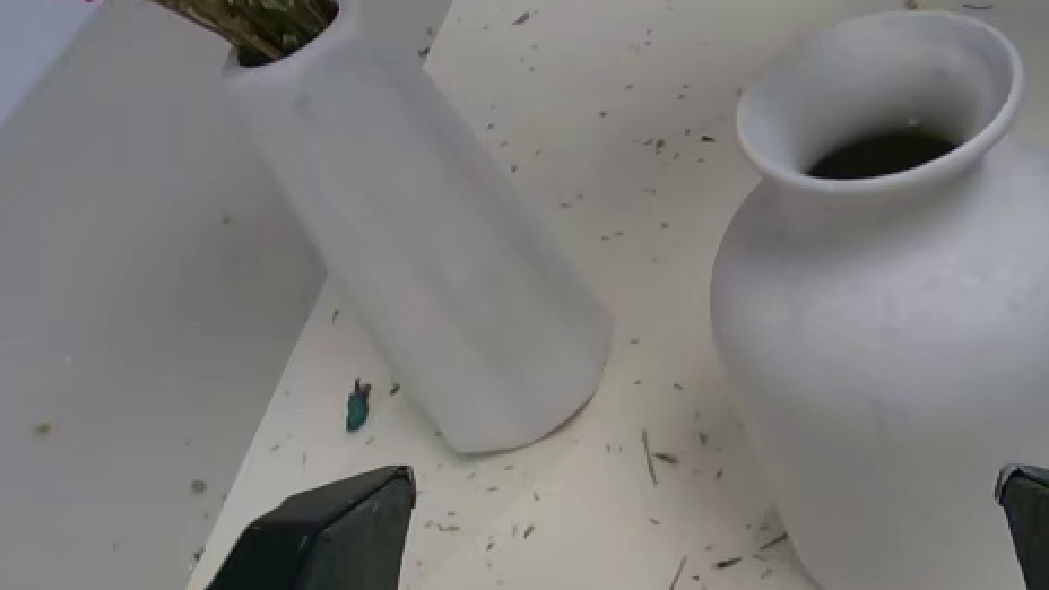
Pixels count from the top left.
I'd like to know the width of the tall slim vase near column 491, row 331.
1.9 inches
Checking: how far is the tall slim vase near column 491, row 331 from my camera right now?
I'd estimate 9.0 inches.
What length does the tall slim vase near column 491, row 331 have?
About 4.4 inches.
